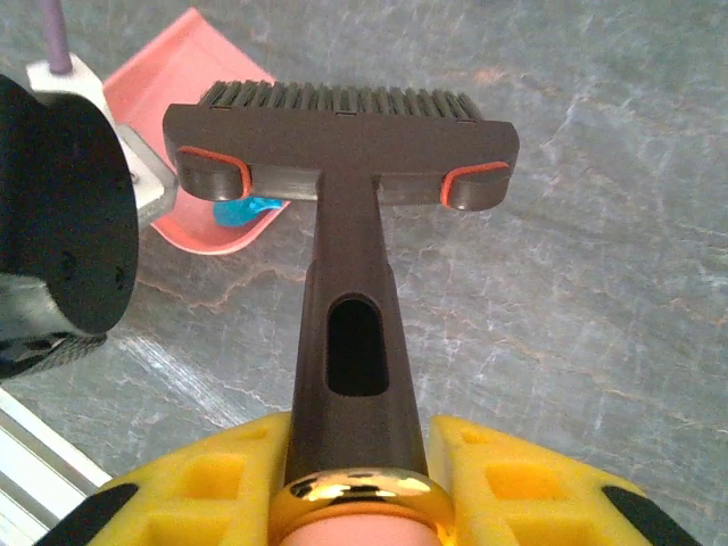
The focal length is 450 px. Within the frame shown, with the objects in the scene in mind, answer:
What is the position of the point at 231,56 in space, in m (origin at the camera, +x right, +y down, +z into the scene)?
(-0.095, -0.148, 0.307)

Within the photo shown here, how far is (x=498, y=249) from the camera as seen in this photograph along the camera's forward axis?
0.950 feet

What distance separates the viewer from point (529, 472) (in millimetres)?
71

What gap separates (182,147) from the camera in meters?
0.16

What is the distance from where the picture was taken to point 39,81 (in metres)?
0.17

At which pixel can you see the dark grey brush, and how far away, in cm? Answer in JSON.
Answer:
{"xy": [341, 137], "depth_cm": 16.9}

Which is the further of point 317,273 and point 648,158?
point 648,158

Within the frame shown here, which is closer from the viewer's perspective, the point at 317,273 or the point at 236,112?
the point at 317,273

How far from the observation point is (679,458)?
10.80 inches

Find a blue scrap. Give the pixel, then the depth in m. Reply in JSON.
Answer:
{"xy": [245, 213], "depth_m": 0.284}

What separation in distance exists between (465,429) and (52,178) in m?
0.09

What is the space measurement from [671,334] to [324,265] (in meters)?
0.27

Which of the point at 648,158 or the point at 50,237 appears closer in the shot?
the point at 50,237

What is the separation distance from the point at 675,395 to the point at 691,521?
0.08m

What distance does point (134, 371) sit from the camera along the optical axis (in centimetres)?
28.8

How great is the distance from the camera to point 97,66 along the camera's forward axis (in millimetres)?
309

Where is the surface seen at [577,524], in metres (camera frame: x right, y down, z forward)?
(0.027, 0.033, 0.058)

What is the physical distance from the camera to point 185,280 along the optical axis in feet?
0.96

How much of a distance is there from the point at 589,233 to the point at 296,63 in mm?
229

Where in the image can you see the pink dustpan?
[193,91]
